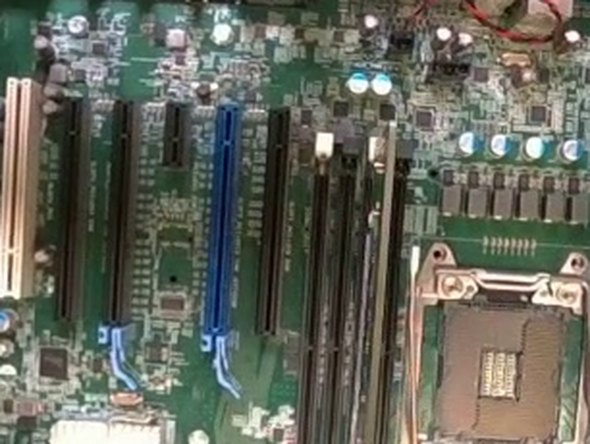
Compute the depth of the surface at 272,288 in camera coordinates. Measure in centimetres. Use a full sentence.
From the lens, the surface at 272,288 is about 29.9 cm away.
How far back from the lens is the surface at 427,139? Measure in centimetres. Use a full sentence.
In camera coordinates, the surface at 427,139 has a depth of 30.8 cm.
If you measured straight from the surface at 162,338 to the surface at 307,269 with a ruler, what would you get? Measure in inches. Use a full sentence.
The vector from the surface at 162,338 to the surface at 307,269 has a length of 2.6 in.
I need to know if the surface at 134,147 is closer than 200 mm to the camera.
nope
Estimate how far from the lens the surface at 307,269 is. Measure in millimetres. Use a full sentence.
The distance between the lens and the surface at 307,269 is 306 mm.
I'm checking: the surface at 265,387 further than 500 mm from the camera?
nope
